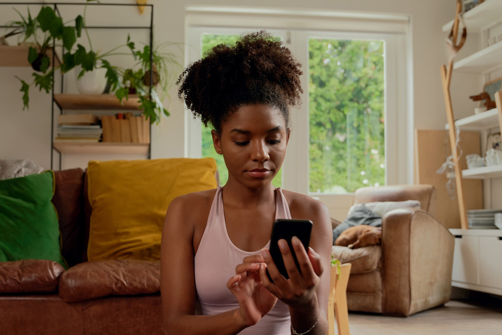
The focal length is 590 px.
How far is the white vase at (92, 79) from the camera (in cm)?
409.0
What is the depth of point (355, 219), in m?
3.947
